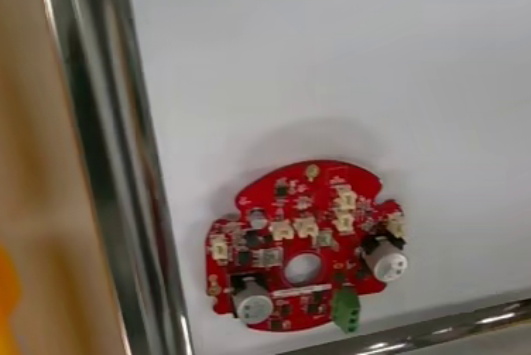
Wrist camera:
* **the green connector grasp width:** 13 mm
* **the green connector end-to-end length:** 22 mm
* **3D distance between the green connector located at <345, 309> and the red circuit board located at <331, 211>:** 49 mm
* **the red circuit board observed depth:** 239 mm
